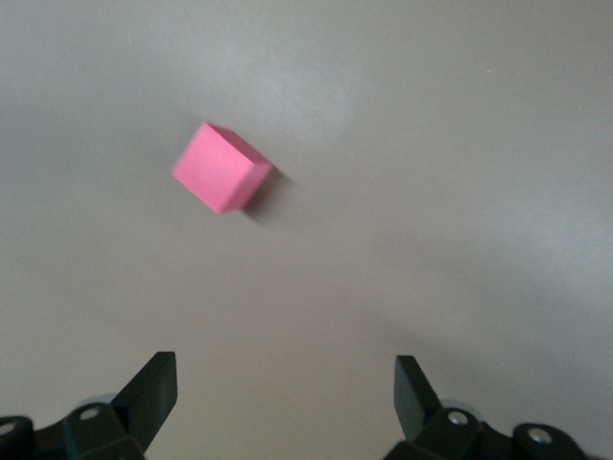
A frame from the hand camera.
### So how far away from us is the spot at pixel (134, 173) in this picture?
approximately 16.5 in

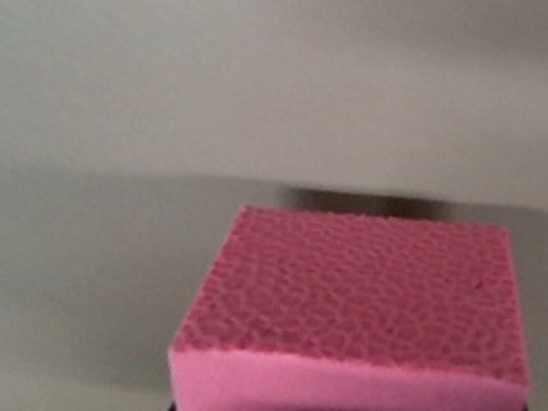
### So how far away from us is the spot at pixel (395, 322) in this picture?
approximately 5.3 in

